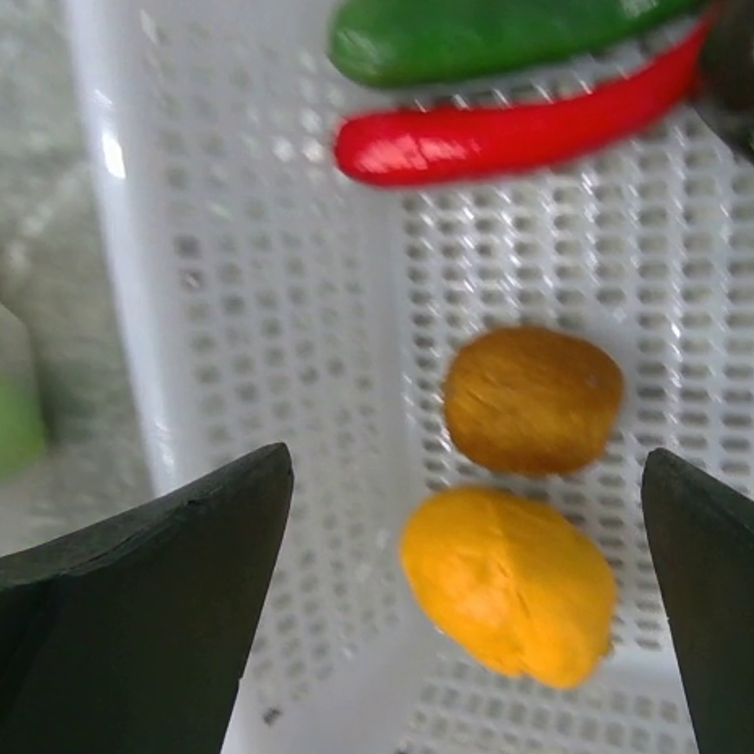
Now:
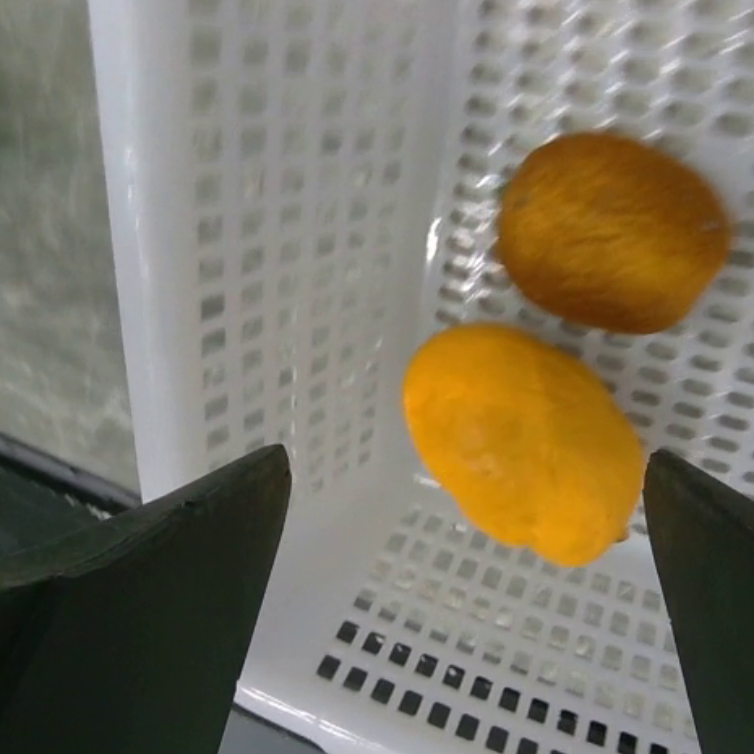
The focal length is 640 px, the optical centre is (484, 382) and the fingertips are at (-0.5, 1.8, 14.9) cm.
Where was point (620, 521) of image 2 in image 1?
[599, 636]
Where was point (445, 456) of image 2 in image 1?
[439, 604]
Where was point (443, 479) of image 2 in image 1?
[443, 624]
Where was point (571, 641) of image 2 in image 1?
out of view
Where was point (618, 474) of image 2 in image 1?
[584, 594]
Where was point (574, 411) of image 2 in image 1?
[531, 546]
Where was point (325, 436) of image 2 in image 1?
[351, 606]
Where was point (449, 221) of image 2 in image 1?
[421, 408]
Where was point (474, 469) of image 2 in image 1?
[462, 611]
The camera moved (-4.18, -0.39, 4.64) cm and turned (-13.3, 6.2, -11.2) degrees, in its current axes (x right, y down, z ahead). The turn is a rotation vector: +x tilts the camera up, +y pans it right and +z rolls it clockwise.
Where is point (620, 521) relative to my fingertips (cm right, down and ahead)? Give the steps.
Match in image 1: (599, 636)
Lens distortion: small
Corrected for the turn = (599, 636) rotated by (13.3, -6.2, 11.2) degrees = (490, 484)
Shift in x = 490 − 620 = -130 px
Pixels from centre = 490 − 484 = 6 px
Depth = (focal length × move right − pixels from centre × move ahead) ÷ shift = (640 × (-4.18) − 6 × 4.64) ÷ (-130) = (-2675.2 − 27.84) ÷ (-130) = -2703.04 ÷ (-130) = 20.8 cm
Right of the camera = (x − centre x) × depth ÷ focal length = (620 − 484) × 20.8 ÷ 640 = 4.4 cm
Down from the camera = (y − centre y) × depth ÷ focal length = (521 − 382) × 20.8 ÷ 640 = 4.5 cm
From the fingertips = (right, down, depth) − fingertips = (4.4, 4.5, 20.8) − (-0.5, 1.8, 14.9) = (4.9, 2.7, 5.9) cm
Would the fingertips close on that exact spot? no
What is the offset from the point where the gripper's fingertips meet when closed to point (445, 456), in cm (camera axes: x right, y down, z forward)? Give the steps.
Match in image 1: (439, 604)
Lens distortion: small
Corrected for the turn = (439, 604) rotated by (13.3, -6.2, 11.2) degrees = (346, 431)
Shift in x = 346 − 445 = -99 px
Pixels from centre = 346 − 484 = -138 px
Depth = (focal length × move right − pixels from centre × move ahead) ÷ shift = (640 × (-4.18) − (-138) × 4.64) ÷ (-99) = (-2675.2 − (-640.32)) ÷ (-99) = -2034.88 ÷ (-99) = 20.6 cm
Right of the camera = (x − centre x) × depth ÷ focal length = (445 − 484) × 20.6 ÷ 640 = -1.3 cm
Down from the camera = (y − centre y) × depth ÷ focal length = (456 − 382) × 20.6 ÷ 640 = 2.4 cm
From the fingertips = (right, down, depth) − fingertips = (-1.3, 2.4, 20.6) − (-0.5, 1.8, 14.9) = (-0.8, 0.6, 5.7) cm
Would the fingertips close on that exact spot? no
